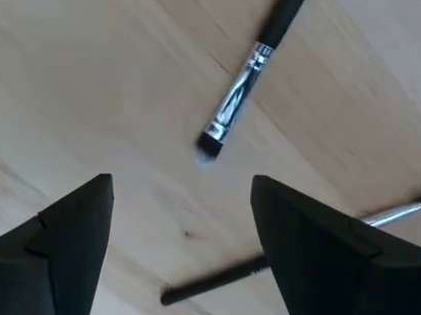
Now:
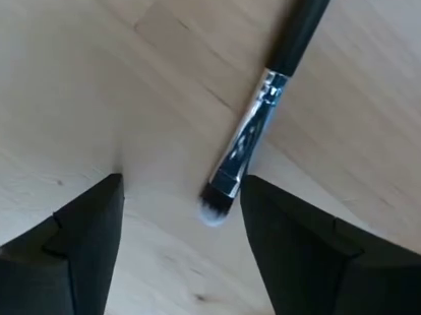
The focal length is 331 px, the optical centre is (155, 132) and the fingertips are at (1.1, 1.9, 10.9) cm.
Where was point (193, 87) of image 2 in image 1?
[199, 52]
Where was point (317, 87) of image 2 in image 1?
[294, 63]
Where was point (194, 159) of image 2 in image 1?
[192, 111]
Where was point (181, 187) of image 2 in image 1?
[179, 135]
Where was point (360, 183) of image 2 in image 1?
[322, 144]
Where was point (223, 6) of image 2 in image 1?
out of view
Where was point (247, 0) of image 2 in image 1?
out of view
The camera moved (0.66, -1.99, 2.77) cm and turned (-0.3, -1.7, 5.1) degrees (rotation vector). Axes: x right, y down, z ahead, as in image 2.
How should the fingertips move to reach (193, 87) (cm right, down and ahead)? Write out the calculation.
Match in image 1: (199, 52)
Lens distortion: small
Without the rotation = (199, 52) rotated by (0.3, 1.7, -5.1) degrees = (202, 46)
Disparity in y = 46 - 87 = -41 px
Pixels from centre = 46 - 132 = -86 px
Depth = (focal length * move down - pixels from centre * move ahead) / disparity = (331 * (-1.99) - (-86) * 2.77) / (-41) = (-658.69 - (-238.22)) / (-41) = -420.47 / (-41) = 10.3 cm
Right of the camera = (x - centre x) * depth / focal length = (193 - 155) * 10.3 / 331 = 1.2 cm
Down from the camera = (y - centre y) * depth / focal length = (87 - 132) * 10.3 / 331 = -1.4 cm
From the fingertips = (right, down, depth) - fingertips = (1.2, -1.4, 10.3) - (1.1, 1.9, 10.9) = (0.1, -3.3, -0.6) cm
Between the fingers? no
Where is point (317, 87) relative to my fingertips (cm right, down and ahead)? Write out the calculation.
Match in image 1: (294, 63)
Lens distortion: small
Without the rotation = (294, 63) rotated by (0.3, 1.7, -5.1) degrees = (299, 48)
Disparity in y = 48 - 87 = -39 px
Pixels from centre = 48 - 132 = -84 px
Depth = (focal length * move down - pixels from centre * move ahead) / disparity = (331 * (-1.99) - (-84) * 2.77) / (-39) = (-658.69 - (-232.68)) / (-39) = -426.01 / (-39) = 10.9 cm
Right of the camera = (x - centre x) * depth / focal length = (317 - 155) * 10.9 / 331 = 5.3 cm
Down from the camera = (y - centre y) * depth / focal length = (87 - 132) * 10.9 / 331 = -1.5 cm
From the fingertips = (right, down, depth) - fingertips = (5.3, -1.5, 10.9) - (1.1, 1.9, 10.9) = (4.2, -3.4, 0.0) cm
Between the fingers? no
